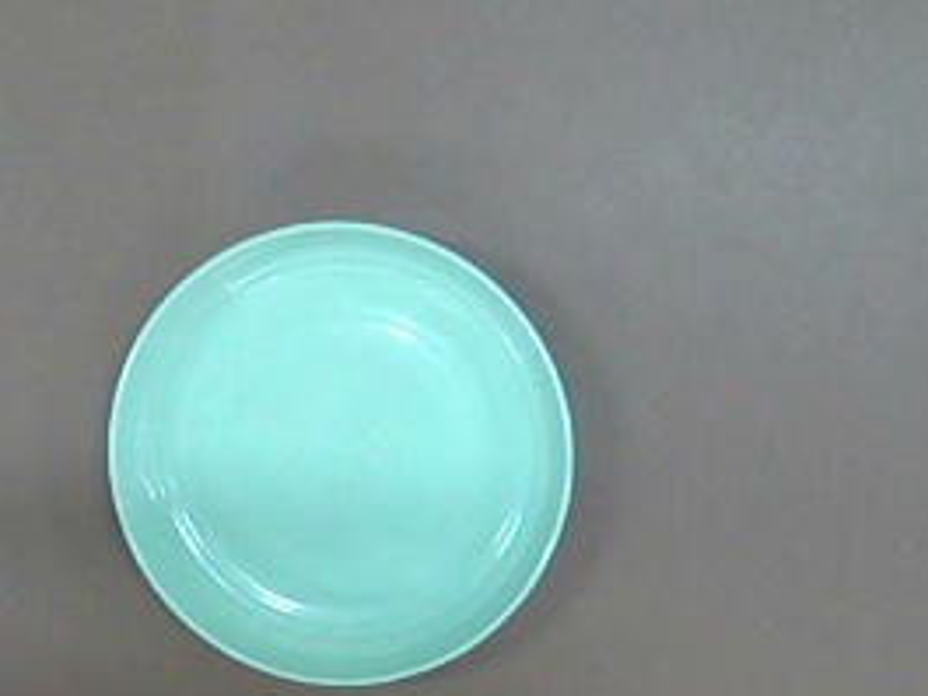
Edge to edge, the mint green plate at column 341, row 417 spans 0.198 meters.
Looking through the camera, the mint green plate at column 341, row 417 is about 0.595 meters away.
